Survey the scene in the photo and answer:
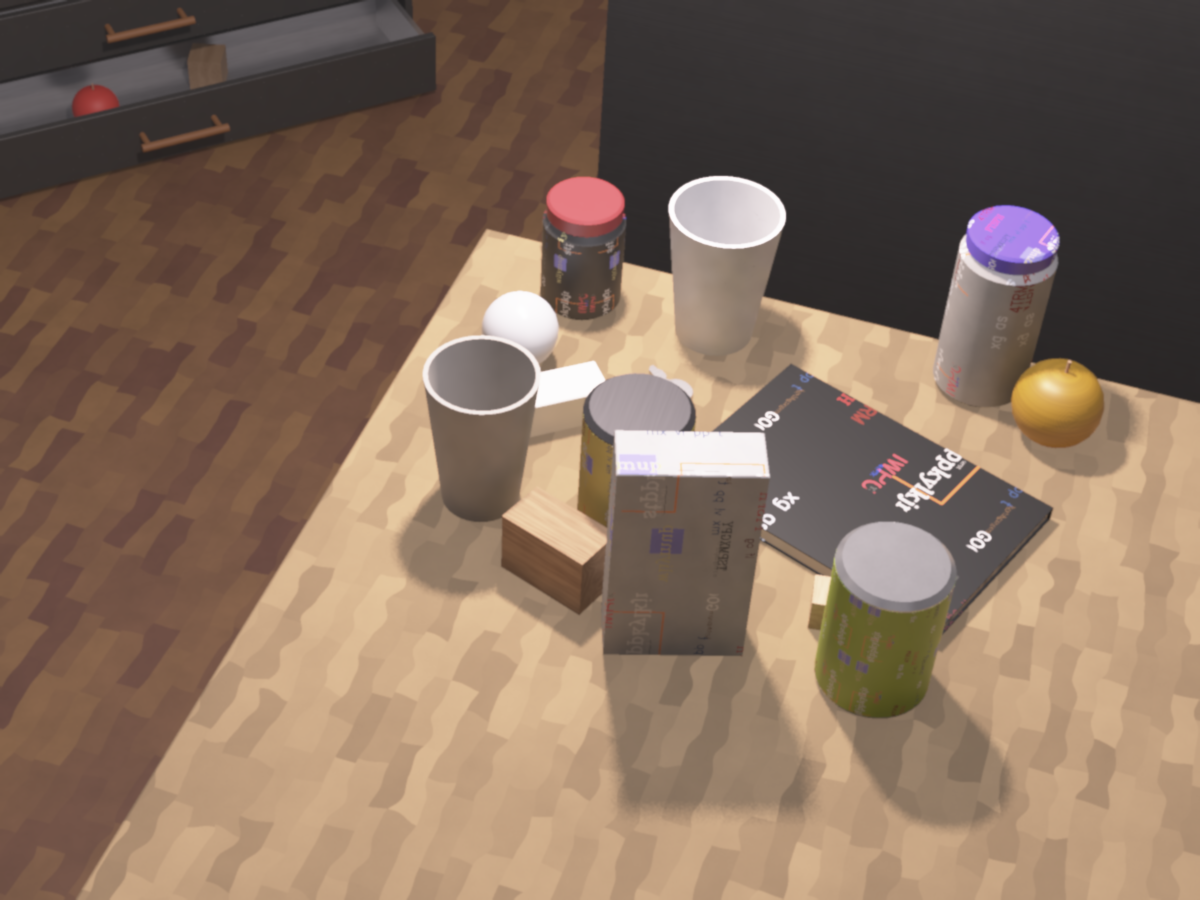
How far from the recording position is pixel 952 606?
4.329 feet

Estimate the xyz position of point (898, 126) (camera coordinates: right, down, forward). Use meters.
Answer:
(0.273, -0.296, 1.830)

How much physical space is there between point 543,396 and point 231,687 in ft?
1.03

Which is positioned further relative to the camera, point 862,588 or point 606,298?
point 606,298

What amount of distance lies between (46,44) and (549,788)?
1786 mm

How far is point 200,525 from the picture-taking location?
2273mm

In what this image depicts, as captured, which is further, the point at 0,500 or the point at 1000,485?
the point at 0,500

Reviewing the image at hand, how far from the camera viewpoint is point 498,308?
145.5 centimetres

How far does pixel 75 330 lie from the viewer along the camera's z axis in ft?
8.21

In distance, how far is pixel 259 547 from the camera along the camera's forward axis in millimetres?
2253

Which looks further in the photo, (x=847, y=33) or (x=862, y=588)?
(x=847, y=33)

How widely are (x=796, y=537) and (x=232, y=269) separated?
1.42 meters

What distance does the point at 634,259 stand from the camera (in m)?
2.03

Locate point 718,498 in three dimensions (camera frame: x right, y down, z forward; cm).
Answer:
(7.1, 2.9, 119.3)

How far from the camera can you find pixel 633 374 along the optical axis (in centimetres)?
132.2

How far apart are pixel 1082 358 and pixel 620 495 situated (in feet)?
2.90

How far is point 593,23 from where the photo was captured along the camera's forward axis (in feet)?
10.07
